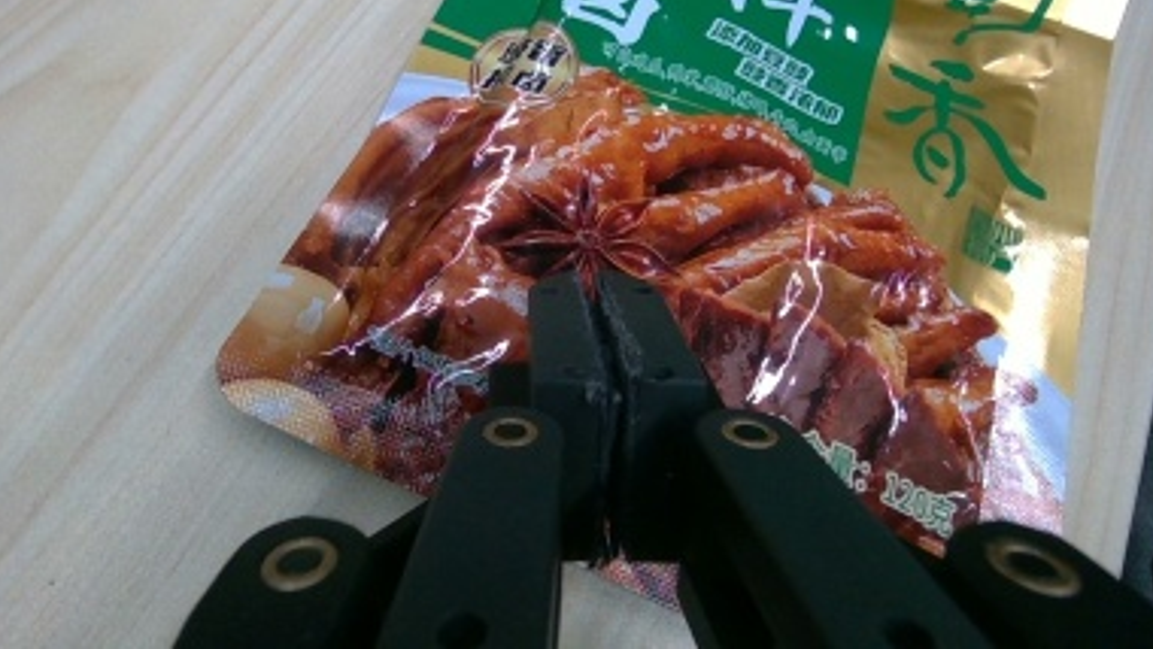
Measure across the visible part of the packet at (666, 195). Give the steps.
Real size ≈ 17.5 cm
Endpoints: (354, 161), (1087, 243)
Apparent size = √((1087 - 354)² + (243 - 161)²) = 738 px
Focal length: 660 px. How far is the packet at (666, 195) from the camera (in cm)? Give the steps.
Depth = focal length × real size / apparent size = 660 × 17.5 / 738 = 15.7 cm
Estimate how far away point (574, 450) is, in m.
0.077
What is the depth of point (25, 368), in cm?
13.1
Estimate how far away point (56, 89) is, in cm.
15.2
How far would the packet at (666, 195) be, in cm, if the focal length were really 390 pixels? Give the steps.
Depth = focal length × real size / apparent size = 390 × 17.5 / 738 = 9.2 cm
